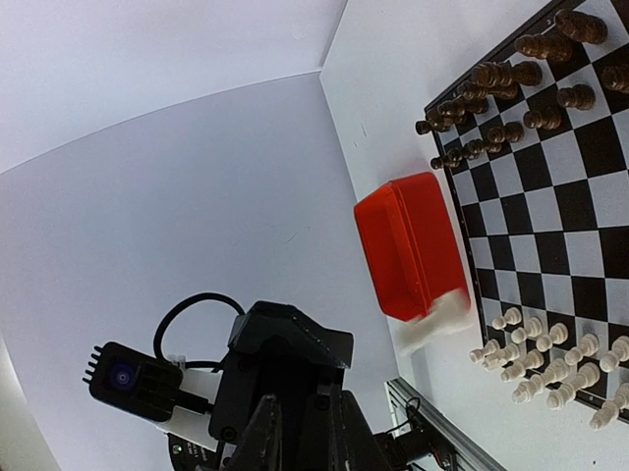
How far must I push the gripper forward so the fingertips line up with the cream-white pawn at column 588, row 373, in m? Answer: 0.044m in the pointing direction.
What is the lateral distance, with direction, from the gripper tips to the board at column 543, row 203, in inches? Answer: For the board at column 543, row 203: 6.8in right.
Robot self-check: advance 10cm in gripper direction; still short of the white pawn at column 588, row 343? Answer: no
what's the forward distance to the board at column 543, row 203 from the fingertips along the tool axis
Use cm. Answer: Close to 13.0cm.
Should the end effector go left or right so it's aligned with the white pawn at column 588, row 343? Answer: Right, no doubt.
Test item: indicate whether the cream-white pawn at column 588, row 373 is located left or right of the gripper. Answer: My answer: right.
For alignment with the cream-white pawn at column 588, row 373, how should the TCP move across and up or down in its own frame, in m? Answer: The gripper should go 0.199m right and 0.073m down.
